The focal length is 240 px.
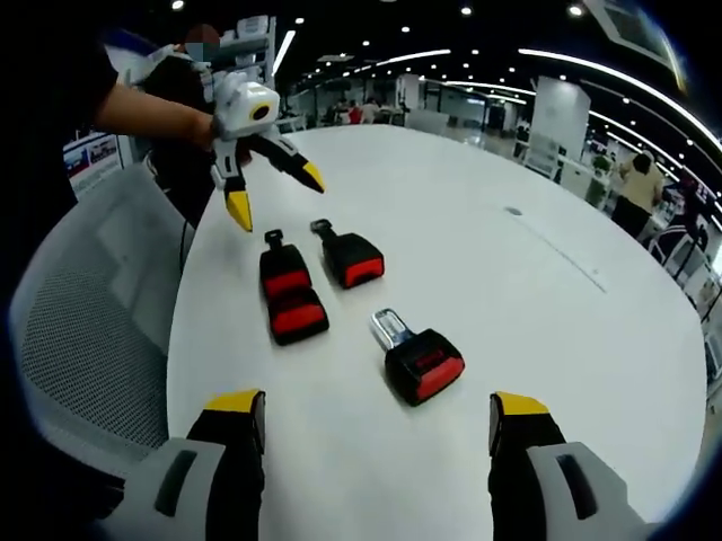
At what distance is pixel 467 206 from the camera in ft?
1.381

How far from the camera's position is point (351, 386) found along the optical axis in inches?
6.92

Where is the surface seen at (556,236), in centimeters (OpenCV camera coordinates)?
(37.9, -8.9, 36.6)

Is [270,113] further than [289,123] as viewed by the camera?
No

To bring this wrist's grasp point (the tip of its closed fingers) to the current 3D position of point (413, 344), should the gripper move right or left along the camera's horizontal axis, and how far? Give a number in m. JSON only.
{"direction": "right", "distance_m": 0.030}

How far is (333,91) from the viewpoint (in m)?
4.369

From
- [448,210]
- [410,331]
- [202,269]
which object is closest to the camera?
[410,331]

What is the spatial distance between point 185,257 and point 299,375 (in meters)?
0.314

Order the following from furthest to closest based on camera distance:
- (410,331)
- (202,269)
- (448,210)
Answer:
1. (448,210)
2. (202,269)
3. (410,331)

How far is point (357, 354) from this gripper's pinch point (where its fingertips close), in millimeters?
73

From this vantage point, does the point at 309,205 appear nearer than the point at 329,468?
No

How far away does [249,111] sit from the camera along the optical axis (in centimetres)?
20.4

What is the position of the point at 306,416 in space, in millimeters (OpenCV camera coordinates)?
(-46, 102, 155)

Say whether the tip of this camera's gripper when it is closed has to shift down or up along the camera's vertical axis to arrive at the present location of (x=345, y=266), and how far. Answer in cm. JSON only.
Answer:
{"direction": "up", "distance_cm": 7.6}

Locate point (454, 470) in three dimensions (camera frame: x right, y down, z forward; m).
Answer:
(0.061, 0.134, 0.122)

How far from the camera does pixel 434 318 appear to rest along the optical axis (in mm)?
226

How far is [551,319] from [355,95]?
6167mm

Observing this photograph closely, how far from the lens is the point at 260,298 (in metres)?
0.244

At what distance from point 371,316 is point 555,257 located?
0.330 m

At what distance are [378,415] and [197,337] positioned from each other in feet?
0.638

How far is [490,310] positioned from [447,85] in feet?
20.878

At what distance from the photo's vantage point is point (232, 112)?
19.6 cm

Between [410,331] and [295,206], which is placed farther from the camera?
[295,206]

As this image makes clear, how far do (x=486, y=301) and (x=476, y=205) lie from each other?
26.7 cm

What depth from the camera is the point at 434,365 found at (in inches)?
6.29

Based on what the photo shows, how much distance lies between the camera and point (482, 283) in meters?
0.262

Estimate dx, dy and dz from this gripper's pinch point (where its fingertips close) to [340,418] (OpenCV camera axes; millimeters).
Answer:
(-25, 40, 30)
